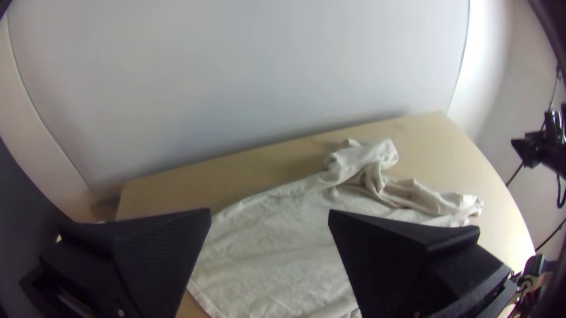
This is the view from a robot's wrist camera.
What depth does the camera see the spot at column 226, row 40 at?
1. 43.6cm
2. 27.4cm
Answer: 1
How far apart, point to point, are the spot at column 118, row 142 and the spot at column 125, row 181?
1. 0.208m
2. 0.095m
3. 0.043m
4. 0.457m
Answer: 1
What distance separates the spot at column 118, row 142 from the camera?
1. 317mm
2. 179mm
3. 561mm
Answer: 3
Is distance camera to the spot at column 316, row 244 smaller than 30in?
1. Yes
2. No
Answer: 1
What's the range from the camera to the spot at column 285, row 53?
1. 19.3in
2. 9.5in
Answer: 1
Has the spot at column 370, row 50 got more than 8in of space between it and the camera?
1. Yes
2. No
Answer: 1
